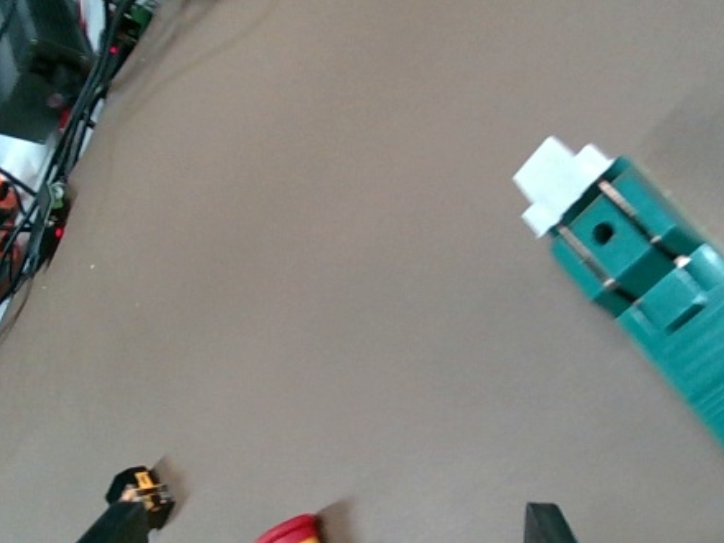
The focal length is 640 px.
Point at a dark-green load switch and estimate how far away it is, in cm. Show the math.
Position in the image: (701, 318)
Endpoints: (632, 335), (720, 253)
Apparent size = √((720 − 632)² + (335 − 253)²) = 120 px
True size ≈ 4.2 cm
Depth = focal length × true size / apparent size = 640 × 4.2 / 120 = 22.4 cm
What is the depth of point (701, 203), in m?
0.26
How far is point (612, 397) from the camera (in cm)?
27.6
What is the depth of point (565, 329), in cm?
29.2
